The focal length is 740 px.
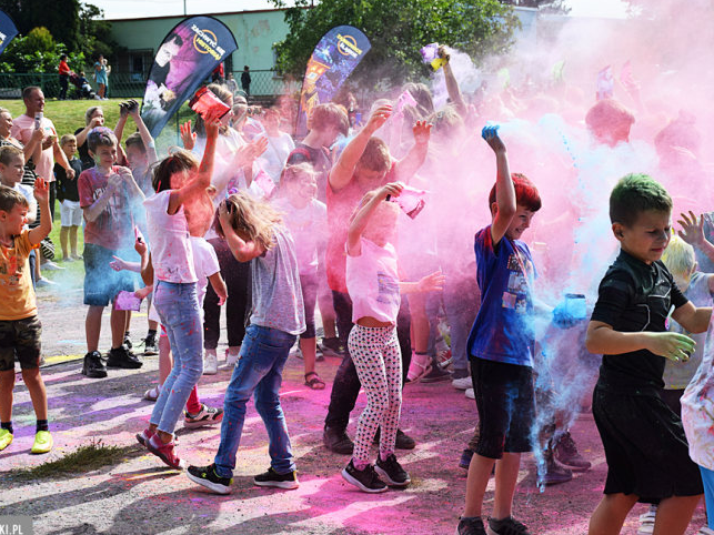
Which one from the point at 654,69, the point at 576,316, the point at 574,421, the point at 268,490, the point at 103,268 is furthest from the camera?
the point at 654,69

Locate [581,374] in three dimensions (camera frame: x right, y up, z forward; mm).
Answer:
(1275, -609, 4247)

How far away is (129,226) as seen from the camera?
238 inches

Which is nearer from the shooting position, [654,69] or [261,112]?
[261,112]

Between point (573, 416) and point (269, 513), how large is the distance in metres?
2.00

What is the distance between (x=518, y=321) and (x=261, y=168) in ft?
13.1

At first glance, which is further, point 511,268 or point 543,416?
point 543,416

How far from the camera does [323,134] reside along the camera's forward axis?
594 centimetres

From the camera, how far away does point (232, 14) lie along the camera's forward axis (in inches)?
1473

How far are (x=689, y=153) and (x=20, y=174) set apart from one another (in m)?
4.54

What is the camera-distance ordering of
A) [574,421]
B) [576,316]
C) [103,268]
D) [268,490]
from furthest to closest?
[103,268]
[574,421]
[268,490]
[576,316]

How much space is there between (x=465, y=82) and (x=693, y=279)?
623 inches

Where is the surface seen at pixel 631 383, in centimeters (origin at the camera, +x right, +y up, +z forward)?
(99, -42, 270)

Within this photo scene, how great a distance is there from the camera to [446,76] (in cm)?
693

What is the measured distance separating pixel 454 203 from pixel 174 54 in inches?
176

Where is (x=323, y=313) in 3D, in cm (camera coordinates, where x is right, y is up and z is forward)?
(-31, -42, 681)

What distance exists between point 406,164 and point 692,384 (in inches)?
102

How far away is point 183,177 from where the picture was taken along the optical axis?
4.33 m

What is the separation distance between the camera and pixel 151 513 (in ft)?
11.4

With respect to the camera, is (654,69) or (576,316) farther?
(654,69)

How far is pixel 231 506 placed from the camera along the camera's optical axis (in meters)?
3.60

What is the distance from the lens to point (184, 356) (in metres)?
4.17

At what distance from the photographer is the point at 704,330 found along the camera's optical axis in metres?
2.77
